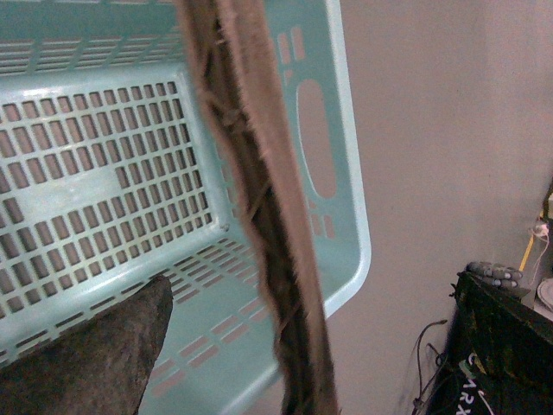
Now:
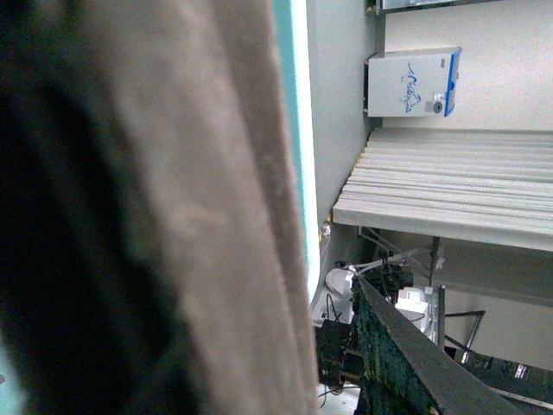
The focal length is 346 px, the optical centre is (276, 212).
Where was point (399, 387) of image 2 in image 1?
on the gripper
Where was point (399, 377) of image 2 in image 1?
on the gripper
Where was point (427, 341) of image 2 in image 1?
on the gripper
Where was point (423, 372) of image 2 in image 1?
on the gripper
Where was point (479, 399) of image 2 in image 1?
on the gripper
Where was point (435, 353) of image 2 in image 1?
on the gripper
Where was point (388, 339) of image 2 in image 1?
on the gripper
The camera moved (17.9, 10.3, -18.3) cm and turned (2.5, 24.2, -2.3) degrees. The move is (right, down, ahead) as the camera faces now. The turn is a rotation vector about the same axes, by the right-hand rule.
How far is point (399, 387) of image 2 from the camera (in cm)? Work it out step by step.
In image 1: it moves with the camera, so can't triangulate
Depth ≈ 7.1 cm
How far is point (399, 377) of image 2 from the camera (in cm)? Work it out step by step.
In image 1: it moves with the camera, so can't triangulate
Depth ≈ 7.1 cm
